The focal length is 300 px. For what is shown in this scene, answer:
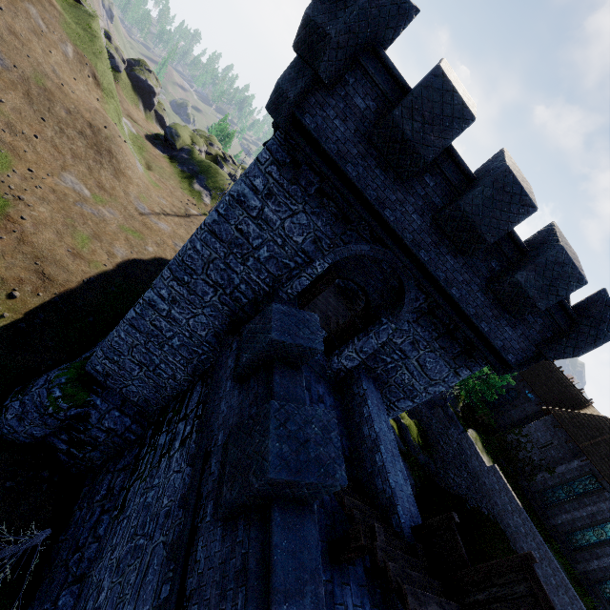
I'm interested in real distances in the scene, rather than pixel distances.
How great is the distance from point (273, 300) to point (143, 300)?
487 cm

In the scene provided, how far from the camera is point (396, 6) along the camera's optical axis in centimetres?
609

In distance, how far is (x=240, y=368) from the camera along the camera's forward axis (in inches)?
292

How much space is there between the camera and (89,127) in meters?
24.3

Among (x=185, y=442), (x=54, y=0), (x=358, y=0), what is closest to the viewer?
(x=358, y=0)

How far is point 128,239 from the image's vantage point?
2208 cm

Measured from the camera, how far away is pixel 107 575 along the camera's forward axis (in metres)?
8.50

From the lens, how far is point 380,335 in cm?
996

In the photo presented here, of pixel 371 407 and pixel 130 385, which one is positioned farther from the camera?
pixel 130 385

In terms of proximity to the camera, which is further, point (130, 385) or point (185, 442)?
point (130, 385)

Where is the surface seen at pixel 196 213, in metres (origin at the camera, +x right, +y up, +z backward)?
(-11.86, 9.98, -33.44)

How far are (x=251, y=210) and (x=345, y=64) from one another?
4093mm

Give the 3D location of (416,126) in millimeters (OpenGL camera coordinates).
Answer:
(2420, 3861, -6590)

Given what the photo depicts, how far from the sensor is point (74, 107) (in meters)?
24.0

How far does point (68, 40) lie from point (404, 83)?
3572cm

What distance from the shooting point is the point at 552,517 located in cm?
2566

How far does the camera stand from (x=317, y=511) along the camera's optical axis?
6785mm

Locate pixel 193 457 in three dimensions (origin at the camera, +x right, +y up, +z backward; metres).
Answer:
(-3.00, -4.13, -8.23)

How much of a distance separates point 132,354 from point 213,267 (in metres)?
5.21

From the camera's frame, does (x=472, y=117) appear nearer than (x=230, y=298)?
Yes

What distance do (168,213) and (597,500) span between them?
1722 inches

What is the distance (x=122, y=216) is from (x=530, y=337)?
26146 millimetres

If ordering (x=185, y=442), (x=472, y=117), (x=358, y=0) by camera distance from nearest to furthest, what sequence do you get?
(x=358, y=0), (x=472, y=117), (x=185, y=442)
